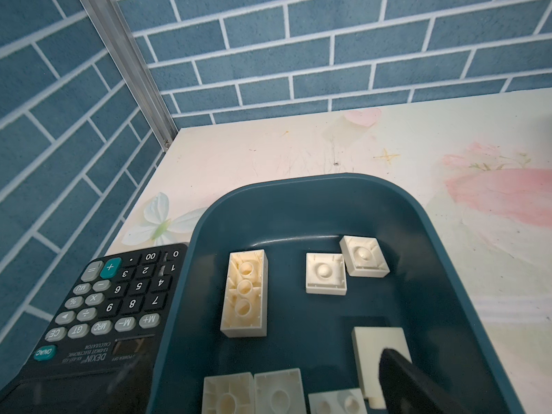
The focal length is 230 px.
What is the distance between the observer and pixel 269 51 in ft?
1.21

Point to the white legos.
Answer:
[245,294]

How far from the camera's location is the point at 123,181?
1.230ft

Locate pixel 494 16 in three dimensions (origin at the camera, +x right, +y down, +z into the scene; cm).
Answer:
(27.1, -22.1, 31.7)

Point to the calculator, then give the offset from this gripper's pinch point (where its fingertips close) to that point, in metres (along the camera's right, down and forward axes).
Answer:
(102,305), offset (-0.150, 0.026, 0.104)

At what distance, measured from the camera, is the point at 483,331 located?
108mm

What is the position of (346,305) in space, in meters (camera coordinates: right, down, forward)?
(0.056, 0.075, 0.184)

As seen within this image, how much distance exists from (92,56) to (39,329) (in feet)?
1.13

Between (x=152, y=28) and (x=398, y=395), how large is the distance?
1.595 feet

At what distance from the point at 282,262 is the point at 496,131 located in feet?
1.00

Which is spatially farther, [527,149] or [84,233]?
[84,233]

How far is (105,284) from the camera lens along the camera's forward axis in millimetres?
210

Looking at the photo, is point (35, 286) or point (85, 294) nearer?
point (85, 294)

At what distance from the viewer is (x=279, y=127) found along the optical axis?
15.09 inches

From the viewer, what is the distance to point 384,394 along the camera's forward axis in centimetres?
8.7

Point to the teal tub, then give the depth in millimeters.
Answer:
(300, 200), 211 millimeters

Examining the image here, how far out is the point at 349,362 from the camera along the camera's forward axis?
0.16 meters

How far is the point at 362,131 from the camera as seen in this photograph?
0.34m

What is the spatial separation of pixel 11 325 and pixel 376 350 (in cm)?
34.8

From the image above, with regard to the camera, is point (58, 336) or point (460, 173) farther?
point (460, 173)
